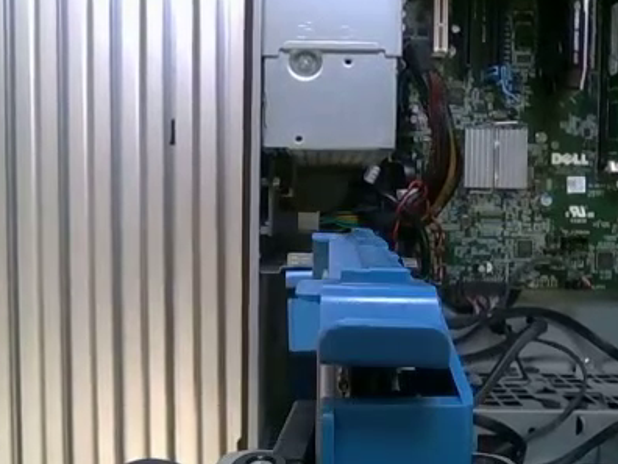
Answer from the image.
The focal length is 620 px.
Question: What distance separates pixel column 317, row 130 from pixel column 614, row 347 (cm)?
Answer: About 28.6 centimeters.

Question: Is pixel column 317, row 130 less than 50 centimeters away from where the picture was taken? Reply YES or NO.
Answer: YES.

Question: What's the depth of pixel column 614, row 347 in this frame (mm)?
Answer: Looks like 433 millimeters.

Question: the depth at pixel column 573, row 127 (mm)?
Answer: It's about 433 millimeters away.

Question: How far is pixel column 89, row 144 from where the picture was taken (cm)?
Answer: 44.7 centimeters, roughly.

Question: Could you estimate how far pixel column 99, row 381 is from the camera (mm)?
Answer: About 453 millimeters.

